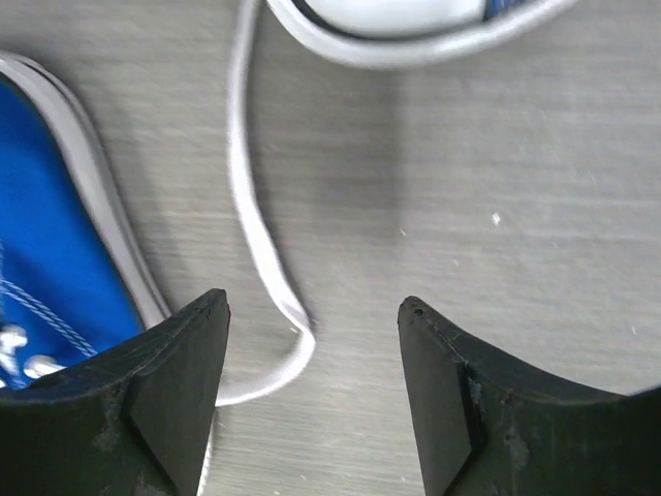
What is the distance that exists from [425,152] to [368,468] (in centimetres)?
17.7

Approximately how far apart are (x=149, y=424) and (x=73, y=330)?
0.131 metres

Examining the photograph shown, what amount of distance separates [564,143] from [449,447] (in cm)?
12.8

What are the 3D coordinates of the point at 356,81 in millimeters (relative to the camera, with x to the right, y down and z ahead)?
(10, -62, 166)

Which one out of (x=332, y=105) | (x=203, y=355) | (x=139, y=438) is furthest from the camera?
(x=332, y=105)

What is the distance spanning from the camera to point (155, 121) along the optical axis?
18.1 cm

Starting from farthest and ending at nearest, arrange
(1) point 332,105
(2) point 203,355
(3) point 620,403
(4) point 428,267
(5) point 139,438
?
(4) point 428,267
(1) point 332,105
(2) point 203,355
(5) point 139,438
(3) point 620,403

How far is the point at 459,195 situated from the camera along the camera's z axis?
0.590 feet

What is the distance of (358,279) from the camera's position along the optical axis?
0.656 ft

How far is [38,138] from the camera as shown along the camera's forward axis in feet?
0.511

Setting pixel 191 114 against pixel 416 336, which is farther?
pixel 191 114

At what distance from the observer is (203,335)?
115 millimetres

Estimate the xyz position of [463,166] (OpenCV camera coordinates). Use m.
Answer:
(0.051, -0.032, 0.175)

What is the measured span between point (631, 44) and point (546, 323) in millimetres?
113

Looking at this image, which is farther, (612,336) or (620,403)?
(612,336)

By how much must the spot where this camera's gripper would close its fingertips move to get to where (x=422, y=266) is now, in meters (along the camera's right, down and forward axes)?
(0.046, -0.010, 0.045)

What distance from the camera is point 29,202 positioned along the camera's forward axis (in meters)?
0.159

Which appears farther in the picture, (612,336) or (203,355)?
(612,336)

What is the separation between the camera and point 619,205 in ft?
0.571

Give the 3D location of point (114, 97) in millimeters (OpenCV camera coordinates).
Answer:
(-88, -61, 179)

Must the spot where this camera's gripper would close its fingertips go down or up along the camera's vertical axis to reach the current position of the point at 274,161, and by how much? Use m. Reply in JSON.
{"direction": "up", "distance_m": 0.053}

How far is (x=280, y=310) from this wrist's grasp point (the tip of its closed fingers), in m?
0.066

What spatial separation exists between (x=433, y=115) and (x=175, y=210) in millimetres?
116

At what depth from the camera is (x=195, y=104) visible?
0.177 meters

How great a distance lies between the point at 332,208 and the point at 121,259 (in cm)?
9.1

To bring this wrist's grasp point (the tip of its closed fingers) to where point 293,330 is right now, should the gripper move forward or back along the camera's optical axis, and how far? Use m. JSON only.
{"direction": "forward", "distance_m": 0.066}

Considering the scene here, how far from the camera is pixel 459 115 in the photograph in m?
0.167
